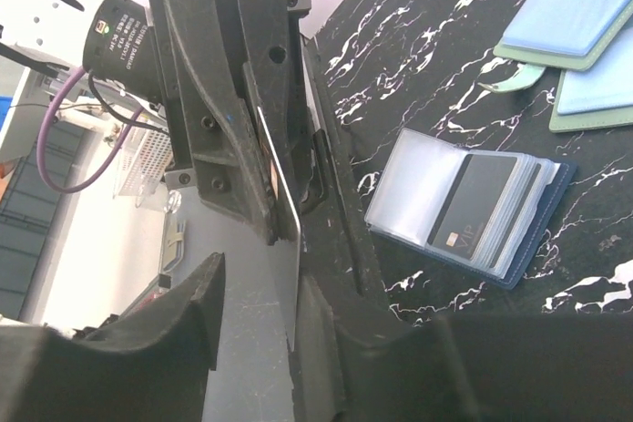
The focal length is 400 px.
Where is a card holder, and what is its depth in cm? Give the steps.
Location: (439, 193)
Edge pixels: (388, 163), (539, 226)
Size in pixels = √((539 - 388)² + (226 - 163)²) = 164 px
True size ≈ 13.7 cm
Distance from the camera = focal length · true size / size in pixels = 400 · 13.7 / 164 = 33.4 cm
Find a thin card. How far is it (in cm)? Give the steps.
Location: (484, 171)
Edge pixels: (448, 253), (493, 155)
Size in pixels = √((493 - 448)² + (253 - 155)²) = 108 px
True size ≈ 8.7 cm
Distance from the camera = focal length · true size / size in pixels = 400 · 8.7 / 108 = 32.2 cm
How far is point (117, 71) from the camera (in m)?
0.249
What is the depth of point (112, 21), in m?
0.239
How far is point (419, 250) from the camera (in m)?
0.358
